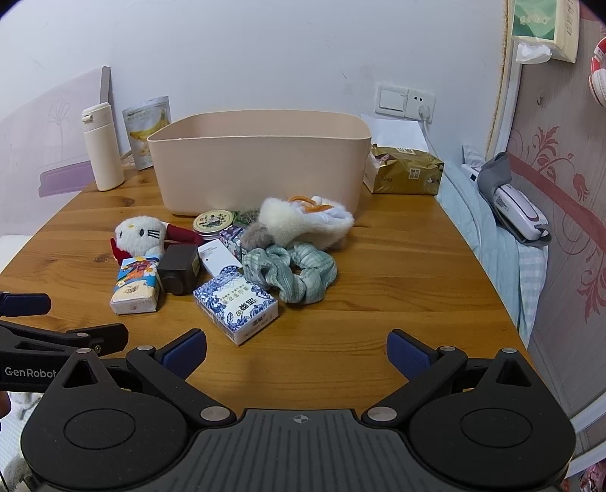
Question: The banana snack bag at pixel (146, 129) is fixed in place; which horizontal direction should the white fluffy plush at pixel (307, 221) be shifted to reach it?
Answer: Left

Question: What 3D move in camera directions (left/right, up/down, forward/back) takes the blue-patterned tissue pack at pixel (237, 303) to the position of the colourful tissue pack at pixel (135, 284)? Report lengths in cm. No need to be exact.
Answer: Left: 11 cm, then up: 1 cm, then forward: 1 cm

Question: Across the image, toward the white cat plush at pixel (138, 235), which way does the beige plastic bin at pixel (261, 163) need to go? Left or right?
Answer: Left

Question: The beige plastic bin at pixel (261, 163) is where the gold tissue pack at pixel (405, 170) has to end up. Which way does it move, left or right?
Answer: Left

